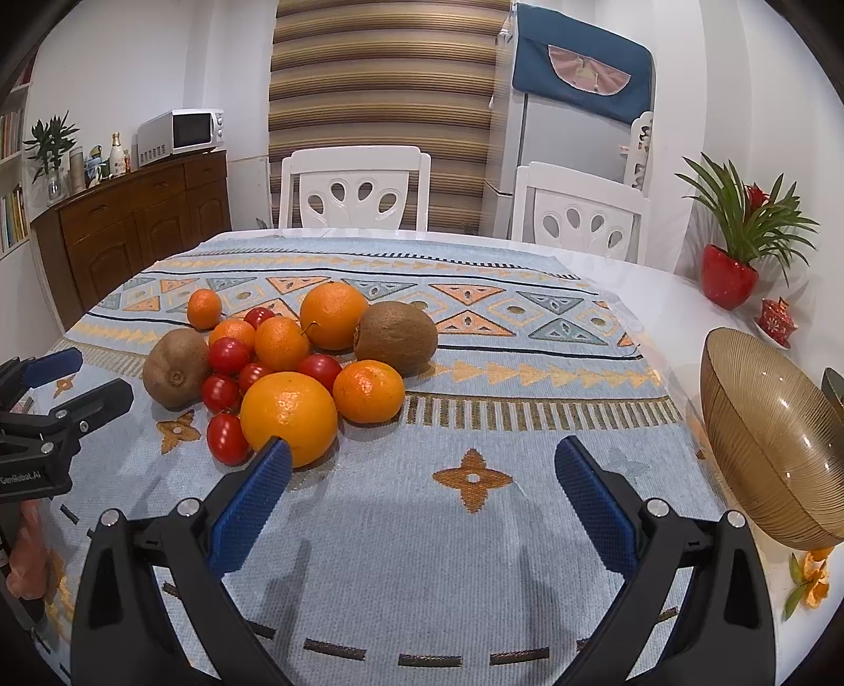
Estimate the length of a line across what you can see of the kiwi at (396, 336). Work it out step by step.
True size: about 5.7 cm
Edges: (359, 323), (435, 350)
Size in the image = sqrt((435 - 359)^2 + (350 - 323)^2) = 81 px
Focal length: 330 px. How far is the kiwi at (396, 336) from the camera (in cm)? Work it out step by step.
Depth = focal length * true size / size in the image = 330 * 5.7 / 81 = 23.2 cm
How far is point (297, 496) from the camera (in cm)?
15.4
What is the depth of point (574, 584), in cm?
11.6
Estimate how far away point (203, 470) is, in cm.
15.6
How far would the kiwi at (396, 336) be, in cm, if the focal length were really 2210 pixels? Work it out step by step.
Depth = focal length * true size / size in the image = 2210 * 5.7 / 81 = 155.5 cm
